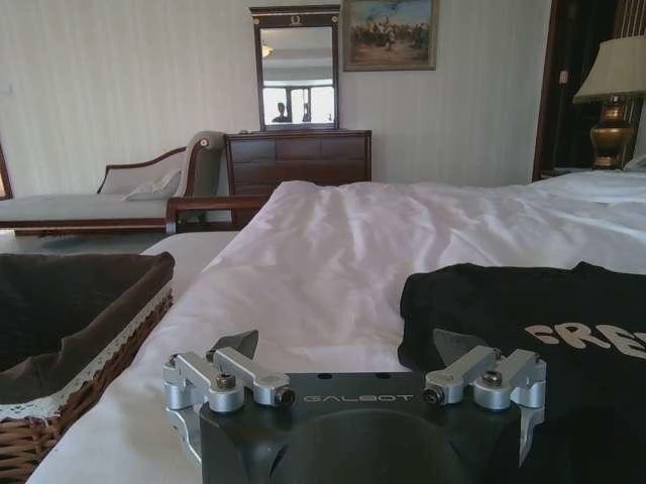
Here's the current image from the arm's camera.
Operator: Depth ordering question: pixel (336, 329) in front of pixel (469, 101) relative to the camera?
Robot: yes
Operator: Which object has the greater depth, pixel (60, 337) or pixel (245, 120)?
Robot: pixel (245, 120)
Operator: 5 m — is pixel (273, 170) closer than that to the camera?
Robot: yes
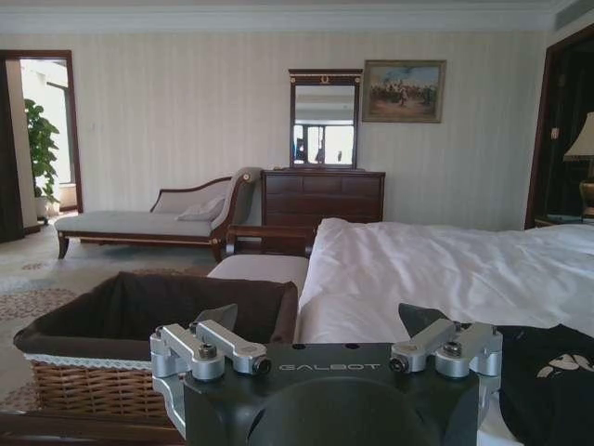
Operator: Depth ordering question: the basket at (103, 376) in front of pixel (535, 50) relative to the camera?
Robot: yes
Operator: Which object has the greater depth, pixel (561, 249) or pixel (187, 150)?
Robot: pixel (187, 150)
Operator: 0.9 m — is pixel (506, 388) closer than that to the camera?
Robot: yes
